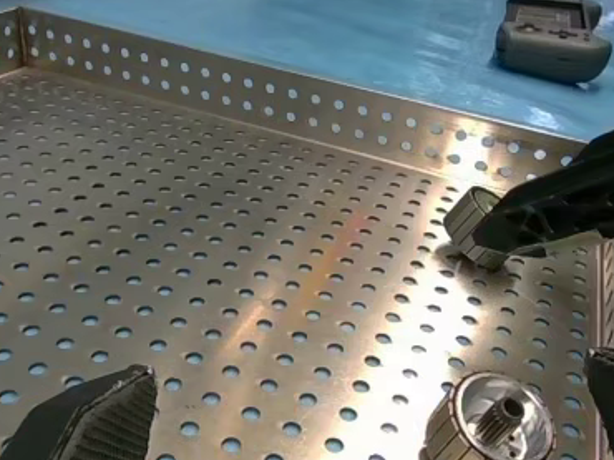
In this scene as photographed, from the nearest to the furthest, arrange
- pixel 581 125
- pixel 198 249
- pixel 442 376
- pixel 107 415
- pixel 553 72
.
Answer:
pixel 107 415
pixel 442 376
pixel 198 249
pixel 581 125
pixel 553 72

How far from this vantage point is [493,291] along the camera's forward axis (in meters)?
0.29

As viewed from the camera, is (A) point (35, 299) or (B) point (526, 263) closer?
(A) point (35, 299)

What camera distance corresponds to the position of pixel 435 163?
384 mm

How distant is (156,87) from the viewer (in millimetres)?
432

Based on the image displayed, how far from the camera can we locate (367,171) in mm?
379

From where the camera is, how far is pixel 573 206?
0.805 feet

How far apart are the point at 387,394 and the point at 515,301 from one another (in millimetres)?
90

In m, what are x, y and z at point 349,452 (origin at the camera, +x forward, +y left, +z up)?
(0.203, -0.014, -0.072)

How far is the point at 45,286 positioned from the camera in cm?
25.6

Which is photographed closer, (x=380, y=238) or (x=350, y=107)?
(x=380, y=238)

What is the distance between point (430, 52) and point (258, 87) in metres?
0.25

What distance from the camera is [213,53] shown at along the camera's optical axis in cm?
41.0

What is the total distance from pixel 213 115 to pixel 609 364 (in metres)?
0.35

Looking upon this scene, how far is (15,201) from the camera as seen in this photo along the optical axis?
12.11 inches

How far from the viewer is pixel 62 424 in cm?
7.7

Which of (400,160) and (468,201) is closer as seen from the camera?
(468,201)

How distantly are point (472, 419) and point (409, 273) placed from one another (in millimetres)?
110

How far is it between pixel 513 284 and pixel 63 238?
0.20 m

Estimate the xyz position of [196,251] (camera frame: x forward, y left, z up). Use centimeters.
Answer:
(28.9, 4.9, -1.0)

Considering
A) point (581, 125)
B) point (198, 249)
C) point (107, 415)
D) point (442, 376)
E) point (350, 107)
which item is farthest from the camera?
point (581, 125)

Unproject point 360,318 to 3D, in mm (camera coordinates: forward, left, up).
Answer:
(262, -22, -36)

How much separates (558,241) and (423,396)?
8.8cm
